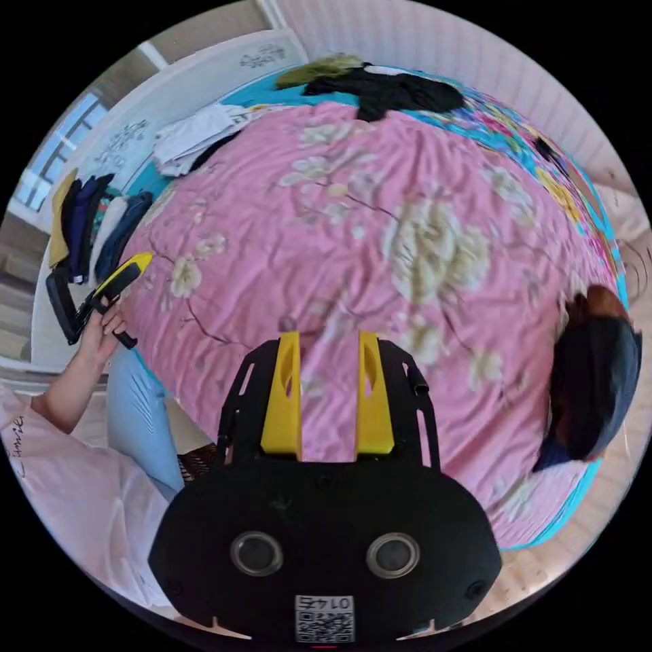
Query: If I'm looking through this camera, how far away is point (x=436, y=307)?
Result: about 24.3 cm
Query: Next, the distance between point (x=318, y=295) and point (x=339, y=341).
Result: about 7.4 cm
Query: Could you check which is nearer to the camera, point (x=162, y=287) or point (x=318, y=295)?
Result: point (x=318, y=295)
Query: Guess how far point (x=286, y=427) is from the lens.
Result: about 6.5 cm
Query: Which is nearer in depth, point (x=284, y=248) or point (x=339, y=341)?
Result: point (x=339, y=341)
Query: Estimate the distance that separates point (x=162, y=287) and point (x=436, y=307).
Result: about 54.4 cm
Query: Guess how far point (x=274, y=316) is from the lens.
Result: about 28.0 cm
